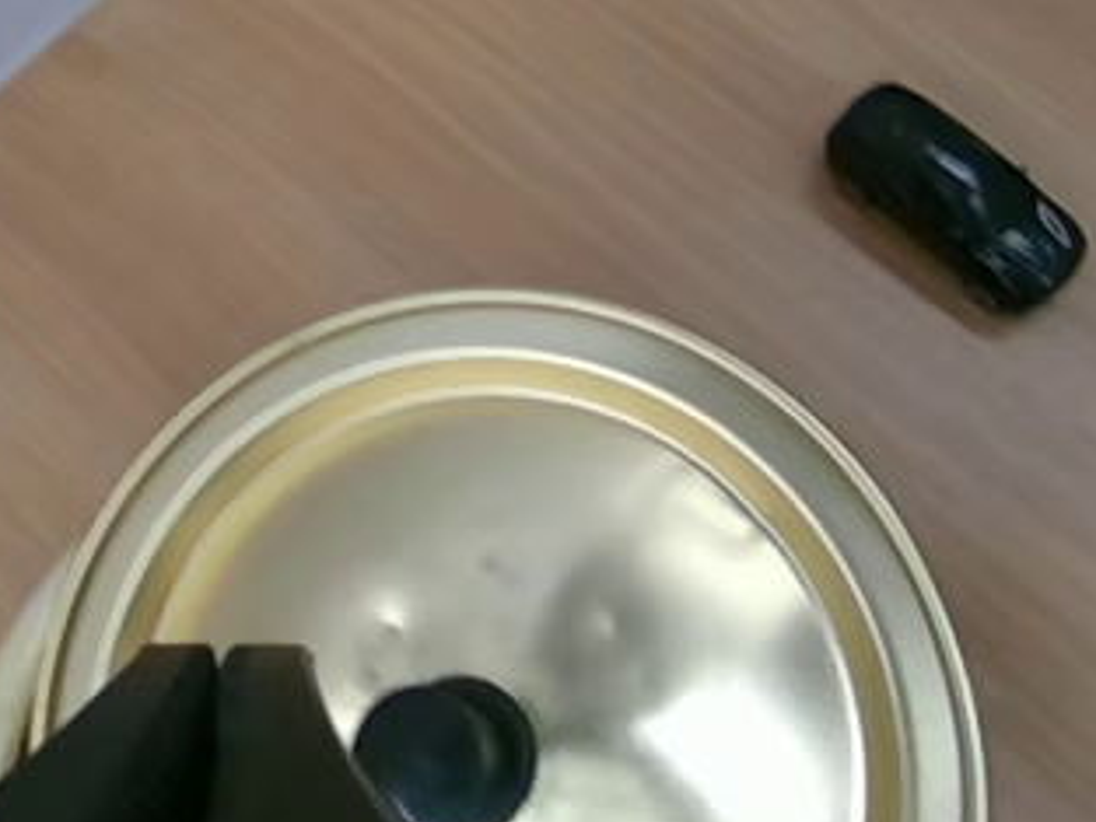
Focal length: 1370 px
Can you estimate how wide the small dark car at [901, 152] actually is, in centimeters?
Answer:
About 2.7 centimeters.
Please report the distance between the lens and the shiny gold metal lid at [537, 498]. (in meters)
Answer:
That's 0.258 meters.
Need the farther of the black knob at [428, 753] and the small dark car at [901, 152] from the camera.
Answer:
Probably the small dark car.
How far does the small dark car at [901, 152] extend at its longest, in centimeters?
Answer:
6.6 centimeters end to end.
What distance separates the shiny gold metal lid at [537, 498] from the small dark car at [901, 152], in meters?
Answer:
About 0.149 meters apart.
